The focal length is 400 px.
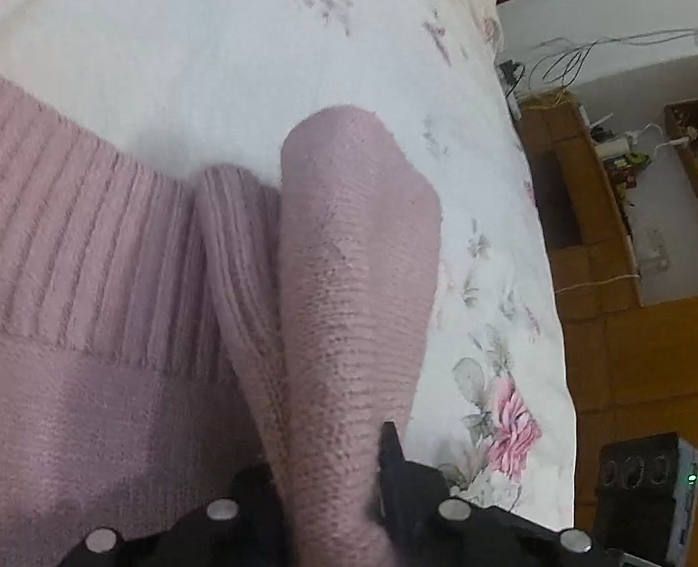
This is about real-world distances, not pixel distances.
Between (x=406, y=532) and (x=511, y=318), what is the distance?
14.28 inches

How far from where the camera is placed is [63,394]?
0.090 m

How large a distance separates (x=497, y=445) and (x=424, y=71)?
38.4cm

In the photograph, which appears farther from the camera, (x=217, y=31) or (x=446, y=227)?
(x=446, y=227)

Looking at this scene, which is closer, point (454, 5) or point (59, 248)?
point (59, 248)

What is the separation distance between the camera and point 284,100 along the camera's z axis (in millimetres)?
212

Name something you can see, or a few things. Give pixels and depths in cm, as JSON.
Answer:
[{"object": "floral bed sheet", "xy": [218, 39], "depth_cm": 18.4}, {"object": "pink knitted sweater", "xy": [8, 367], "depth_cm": 8.0}]

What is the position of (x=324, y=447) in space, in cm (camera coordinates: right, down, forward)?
(-0.6, 3.8, 8.8)

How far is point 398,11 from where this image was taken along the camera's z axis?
0.415m

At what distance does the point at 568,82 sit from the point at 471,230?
1987 millimetres

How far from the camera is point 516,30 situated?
1447 mm

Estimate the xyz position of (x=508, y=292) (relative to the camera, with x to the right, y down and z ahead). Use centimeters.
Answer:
(17.0, 0.6, 40.6)

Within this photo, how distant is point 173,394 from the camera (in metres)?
0.116

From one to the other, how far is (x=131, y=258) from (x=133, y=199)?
0.024 metres

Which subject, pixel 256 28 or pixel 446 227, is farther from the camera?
pixel 446 227

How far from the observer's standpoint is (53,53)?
0.355 ft

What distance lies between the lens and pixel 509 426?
323mm

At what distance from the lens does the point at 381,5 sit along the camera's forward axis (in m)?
0.377
